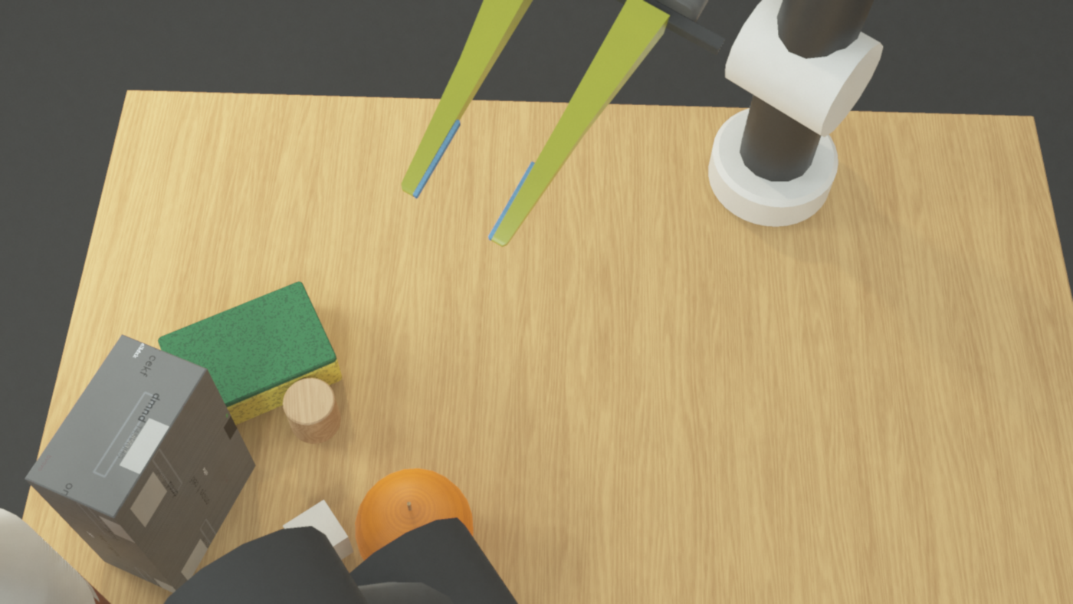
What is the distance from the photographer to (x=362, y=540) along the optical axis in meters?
0.79

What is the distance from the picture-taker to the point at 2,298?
1.70m

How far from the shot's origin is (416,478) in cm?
79.5

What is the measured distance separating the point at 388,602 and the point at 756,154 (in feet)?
1.65

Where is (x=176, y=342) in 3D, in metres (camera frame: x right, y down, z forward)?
(-0.255, 0.029, 0.874)

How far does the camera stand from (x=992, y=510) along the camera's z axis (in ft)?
2.81

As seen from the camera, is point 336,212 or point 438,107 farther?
point 336,212

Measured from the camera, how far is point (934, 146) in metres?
1.01

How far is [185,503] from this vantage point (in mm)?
775

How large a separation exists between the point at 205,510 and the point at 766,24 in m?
0.50

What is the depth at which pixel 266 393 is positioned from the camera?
2.837 ft

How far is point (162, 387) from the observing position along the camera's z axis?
28.64 inches

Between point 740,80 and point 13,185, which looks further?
point 13,185

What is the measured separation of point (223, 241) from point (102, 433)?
276mm

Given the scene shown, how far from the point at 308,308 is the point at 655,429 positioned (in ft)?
0.87

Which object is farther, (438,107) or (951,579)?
(951,579)

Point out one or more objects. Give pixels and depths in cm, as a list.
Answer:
- box (146, 464): 70.4 cm
- cylinder (312, 410): 85.1 cm

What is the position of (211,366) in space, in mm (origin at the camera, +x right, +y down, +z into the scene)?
(-228, 45, 865)
